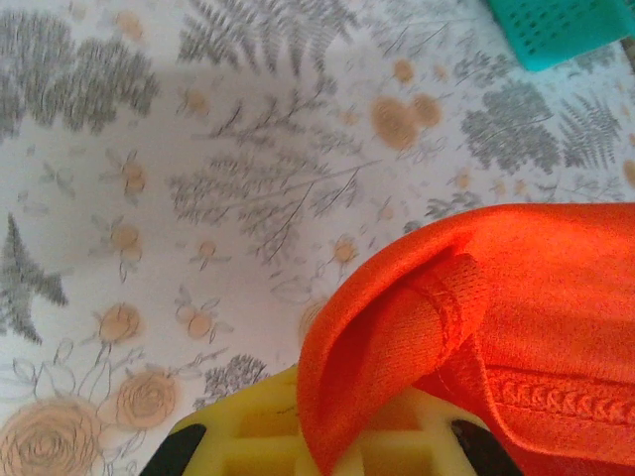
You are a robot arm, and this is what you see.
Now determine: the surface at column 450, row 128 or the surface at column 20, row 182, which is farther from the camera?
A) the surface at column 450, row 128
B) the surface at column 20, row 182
A) the surface at column 450, row 128
